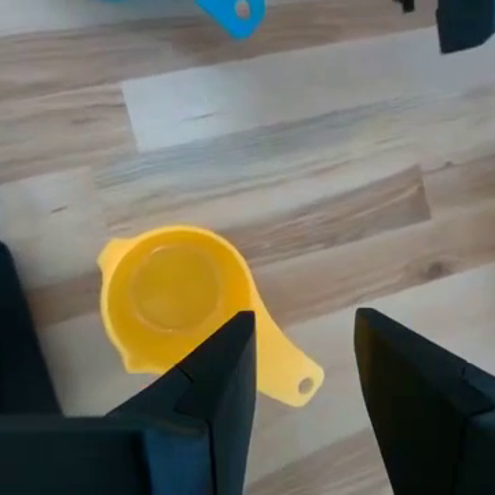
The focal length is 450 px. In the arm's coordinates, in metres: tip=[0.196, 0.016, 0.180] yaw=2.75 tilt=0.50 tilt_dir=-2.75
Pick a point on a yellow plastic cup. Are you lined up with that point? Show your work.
Yellow plastic cup: at (179, 286)
Going straight down, the gripper lands at: (176, 281)
Offset right in the picture ≈ 0.002 m
Offset up in the picture ≈ -0.003 m
Picture right, in the arm's axes = (cos(yaw), sin(yaw)) = (cos(2.75), sin(2.75)) = (-0.924, 0.382)
Picture up, in the arm's axes = (-sin(yaw), cos(yaw)) = (-0.382, -0.924)
Move = offset right * picture right + offset up * picture up = 0.002 * (-0.924, 0.382) + (-0.003) * (-0.382, -0.924) = (-0.001, 0.004) m
Goal = tip + move = (0.196, 0.016) + (-0.001, 0.004) = (0.195, 0.020) m
Length of the move = sqrt((-0.001)^2 + 0.004^2) = 0.004 m
Lined up (within 0.02 m)? 0.004 < 0.02, so yes
